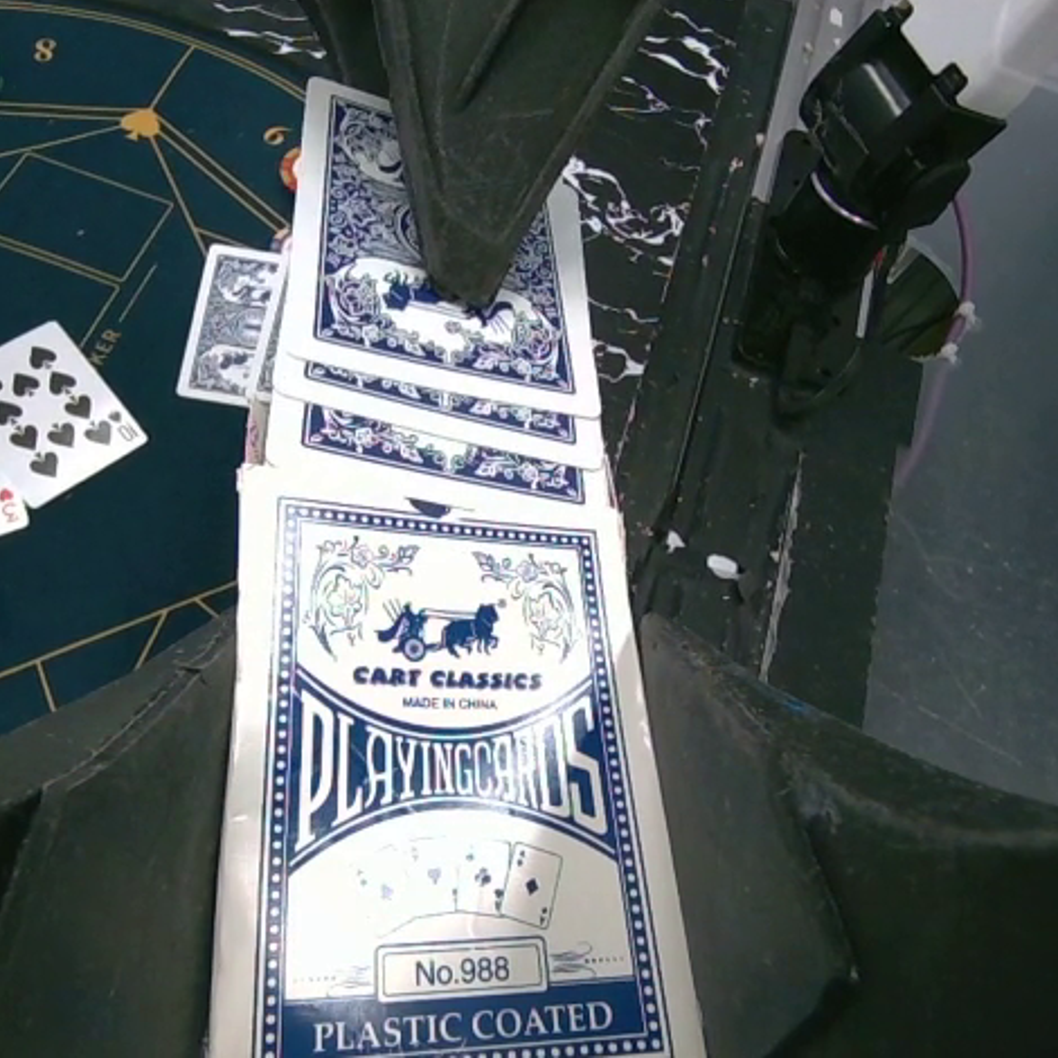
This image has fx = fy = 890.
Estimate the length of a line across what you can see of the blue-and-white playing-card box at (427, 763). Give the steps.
Real span ≈ 6.2 cm
Edge pixels: (232, 763), (651, 763)
Span in pixels = 651 − 232 = 419 px
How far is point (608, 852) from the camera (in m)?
0.127
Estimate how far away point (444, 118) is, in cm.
16.6
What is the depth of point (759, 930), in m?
0.090
